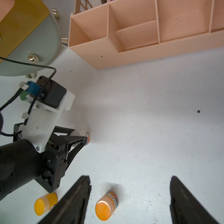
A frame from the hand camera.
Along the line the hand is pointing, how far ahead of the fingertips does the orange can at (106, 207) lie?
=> The approach-axis offset between the TCP and the orange can at (106, 207) is 0.068 metres.
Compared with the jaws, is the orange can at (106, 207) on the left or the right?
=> The orange can at (106, 207) is positioned to the gripper's left.
